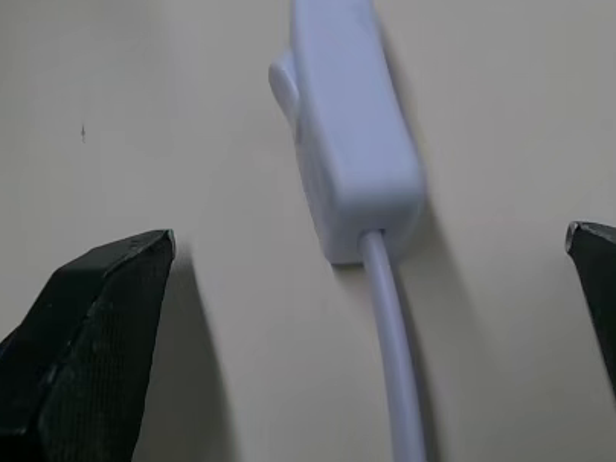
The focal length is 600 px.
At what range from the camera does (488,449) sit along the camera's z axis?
0.317ft

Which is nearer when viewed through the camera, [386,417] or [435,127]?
[386,417]

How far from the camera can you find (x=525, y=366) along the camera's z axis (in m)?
0.102

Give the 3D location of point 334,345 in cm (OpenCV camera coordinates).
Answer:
(0.5, 2.0, 10.6)

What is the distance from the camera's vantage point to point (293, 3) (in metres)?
0.111

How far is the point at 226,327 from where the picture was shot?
10.8 cm

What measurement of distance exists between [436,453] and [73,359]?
0.195ft

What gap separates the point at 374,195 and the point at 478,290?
31 mm

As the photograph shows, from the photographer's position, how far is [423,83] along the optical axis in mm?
128

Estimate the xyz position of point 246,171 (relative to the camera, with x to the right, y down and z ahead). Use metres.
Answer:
(-0.012, -0.012, 0.122)

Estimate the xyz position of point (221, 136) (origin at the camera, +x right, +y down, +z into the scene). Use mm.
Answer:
(-18, -20, 125)

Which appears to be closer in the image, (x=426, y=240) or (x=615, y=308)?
(x=615, y=308)

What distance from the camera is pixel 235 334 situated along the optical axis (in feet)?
0.353

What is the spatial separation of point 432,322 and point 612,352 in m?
0.030

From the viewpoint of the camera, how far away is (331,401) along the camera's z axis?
0.334 ft

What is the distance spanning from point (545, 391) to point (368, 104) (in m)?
0.056

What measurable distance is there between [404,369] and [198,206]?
0.165 feet

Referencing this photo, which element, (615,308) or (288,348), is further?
(288,348)

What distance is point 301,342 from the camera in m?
0.107

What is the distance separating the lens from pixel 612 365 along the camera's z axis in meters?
0.088
